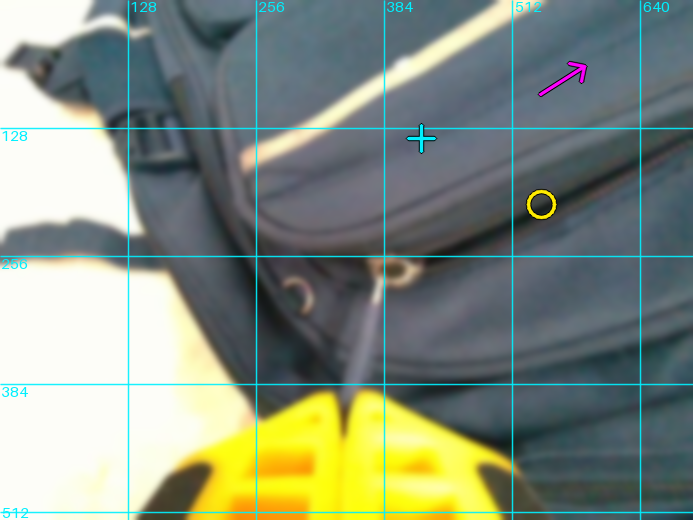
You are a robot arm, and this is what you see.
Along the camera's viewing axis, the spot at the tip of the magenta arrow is 11cm out.
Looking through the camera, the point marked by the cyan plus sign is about 12cm away.
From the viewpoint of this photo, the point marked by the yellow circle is 11cm away.
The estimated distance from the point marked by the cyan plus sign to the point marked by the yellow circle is 4cm.
